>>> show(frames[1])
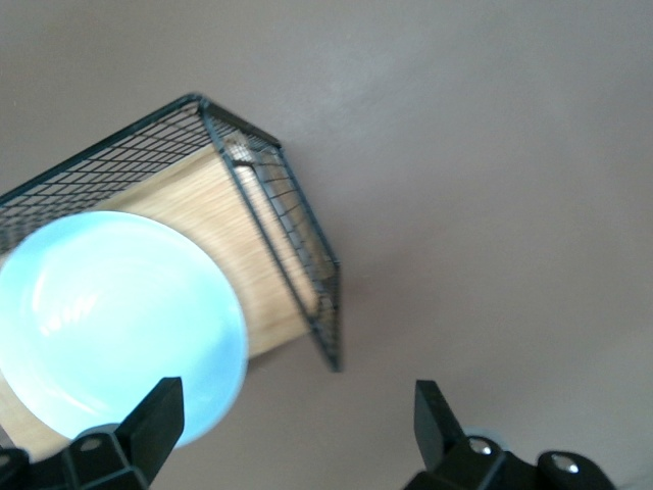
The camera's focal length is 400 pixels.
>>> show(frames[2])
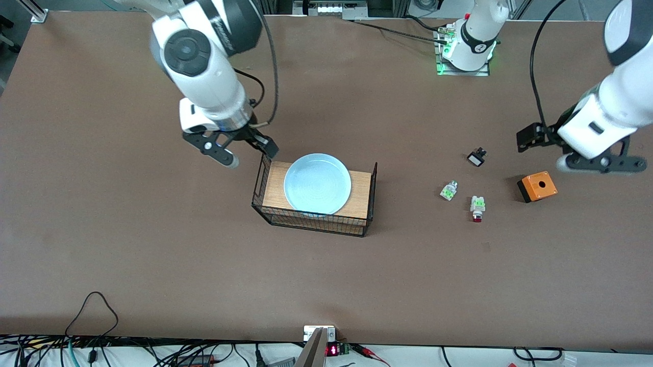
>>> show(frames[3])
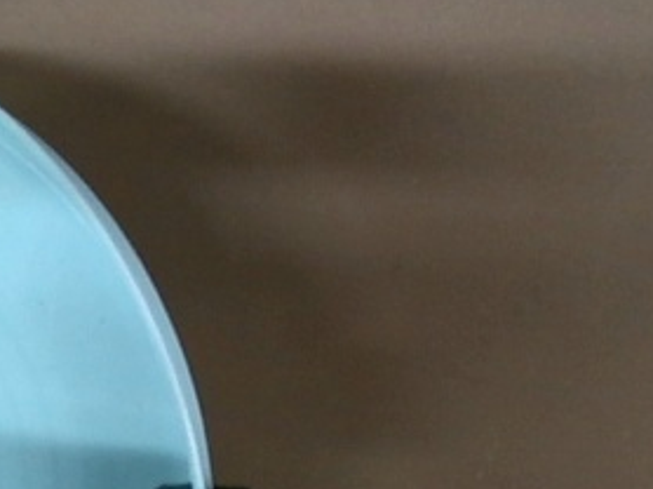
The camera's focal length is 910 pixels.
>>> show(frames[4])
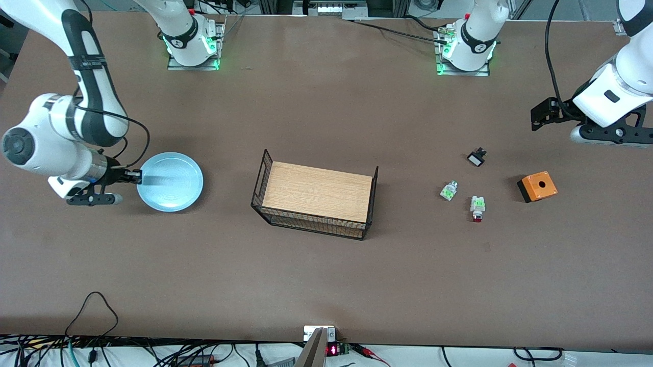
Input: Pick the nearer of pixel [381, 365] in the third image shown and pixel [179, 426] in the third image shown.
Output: The closer one is pixel [179, 426] in the third image shown.
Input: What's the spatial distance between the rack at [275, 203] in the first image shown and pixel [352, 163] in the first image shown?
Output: Around 18.1 cm, point to point.
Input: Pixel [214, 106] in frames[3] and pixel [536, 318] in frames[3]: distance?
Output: About 10.6 cm.
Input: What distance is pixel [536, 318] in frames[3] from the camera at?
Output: It's roughly 25.6 cm from the lens.
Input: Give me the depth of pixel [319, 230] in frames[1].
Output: 44.0 cm from the camera.
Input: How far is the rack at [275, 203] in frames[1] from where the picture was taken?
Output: Close to 27.1 cm.
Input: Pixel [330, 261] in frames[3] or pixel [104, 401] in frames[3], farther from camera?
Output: Pixel [330, 261] in frames[3], I'd say.
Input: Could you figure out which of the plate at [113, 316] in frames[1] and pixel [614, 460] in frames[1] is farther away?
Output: Pixel [614, 460] in frames[1] is deeper.
